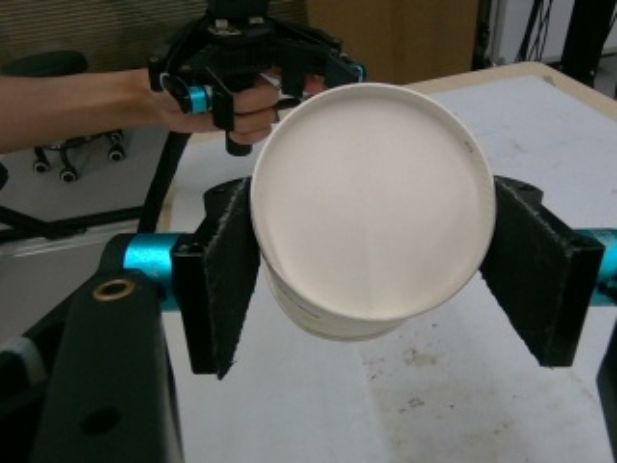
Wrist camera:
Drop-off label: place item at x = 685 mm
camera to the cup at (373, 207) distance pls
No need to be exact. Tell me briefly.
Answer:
Depth: 10 centimeters.
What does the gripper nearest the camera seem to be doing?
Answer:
Holding a round white container
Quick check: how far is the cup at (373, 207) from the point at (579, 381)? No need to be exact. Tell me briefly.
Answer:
Around 23 centimeters, point to point.
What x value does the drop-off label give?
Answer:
685 mm
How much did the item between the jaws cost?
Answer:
Can't tell from the photo
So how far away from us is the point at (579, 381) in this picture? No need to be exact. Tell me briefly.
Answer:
Around 24 centimeters.
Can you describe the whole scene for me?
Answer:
A black gripper with bright blue parts holds a round, off-white container over a white tabletop with some dark marks on it. Behind it, a person's arm reaches in from the left, with the hand on another black and blue device. A wheeled chair stands on the floor in the background.
